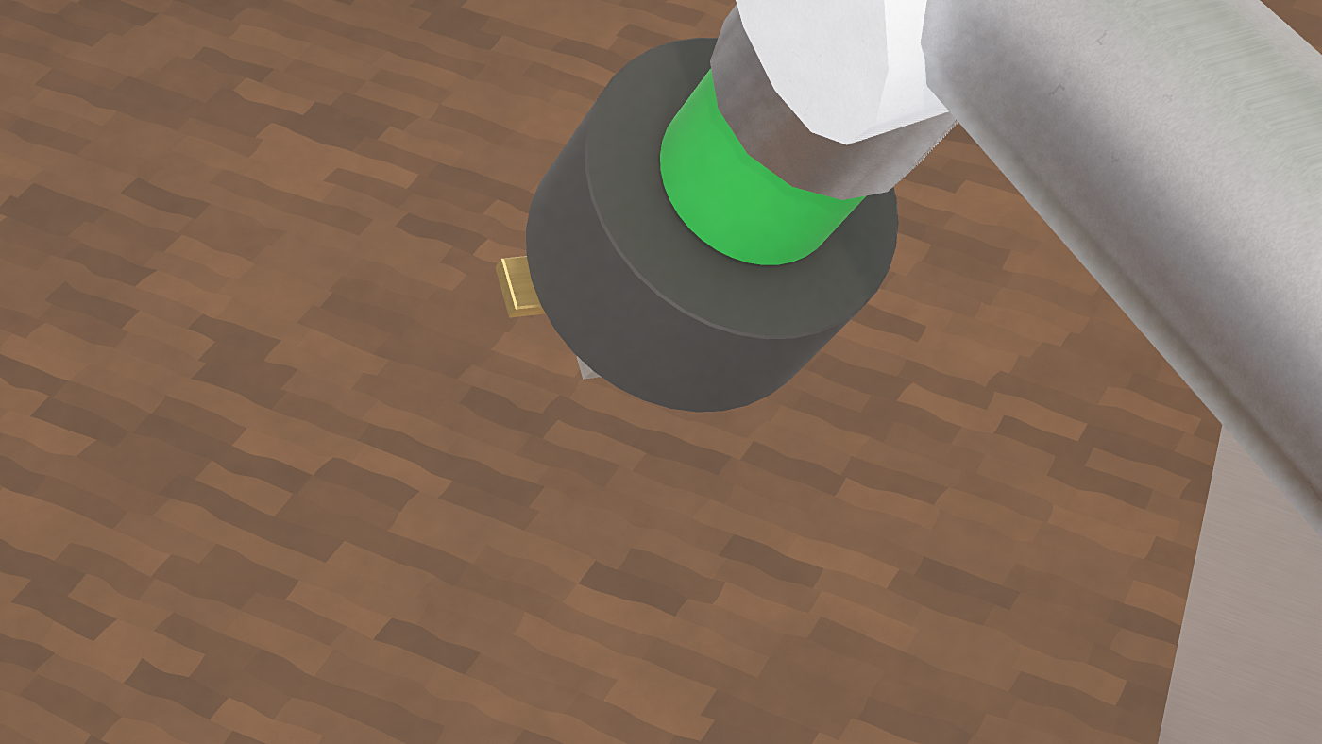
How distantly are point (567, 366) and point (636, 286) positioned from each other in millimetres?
1361

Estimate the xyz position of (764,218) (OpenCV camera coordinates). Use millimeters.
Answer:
(24, -35, 583)

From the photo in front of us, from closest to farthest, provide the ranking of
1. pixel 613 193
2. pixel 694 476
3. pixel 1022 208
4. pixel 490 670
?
1. pixel 613 193
2. pixel 490 670
3. pixel 694 476
4. pixel 1022 208

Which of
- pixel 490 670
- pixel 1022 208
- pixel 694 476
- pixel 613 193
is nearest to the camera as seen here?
pixel 613 193

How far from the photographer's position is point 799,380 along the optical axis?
194.1 centimetres

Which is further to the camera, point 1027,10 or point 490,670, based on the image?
point 490,670

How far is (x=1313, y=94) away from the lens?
413 mm

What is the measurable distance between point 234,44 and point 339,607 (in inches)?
27.07

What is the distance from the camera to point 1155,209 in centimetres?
41.4

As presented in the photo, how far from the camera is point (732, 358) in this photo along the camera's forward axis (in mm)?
607

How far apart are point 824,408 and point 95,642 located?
56.6 centimetres

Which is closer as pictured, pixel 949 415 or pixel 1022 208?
pixel 949 415

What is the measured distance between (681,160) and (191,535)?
4.248 ft

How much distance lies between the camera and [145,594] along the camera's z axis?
178.8 cm

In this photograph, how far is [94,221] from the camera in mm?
2086

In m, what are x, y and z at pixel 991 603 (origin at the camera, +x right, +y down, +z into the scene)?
(0.232, 0.163, 1.773)

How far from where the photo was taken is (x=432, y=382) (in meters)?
1.942

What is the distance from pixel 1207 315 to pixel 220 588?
1455 millimetres

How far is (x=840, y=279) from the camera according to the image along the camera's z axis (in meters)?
0.613

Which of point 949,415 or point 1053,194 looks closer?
point 1053,194

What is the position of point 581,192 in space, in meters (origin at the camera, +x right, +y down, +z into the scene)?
(-0.019, -0.043, 0.602)

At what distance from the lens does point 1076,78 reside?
0.438 metres

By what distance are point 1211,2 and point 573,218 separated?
20.7 cm
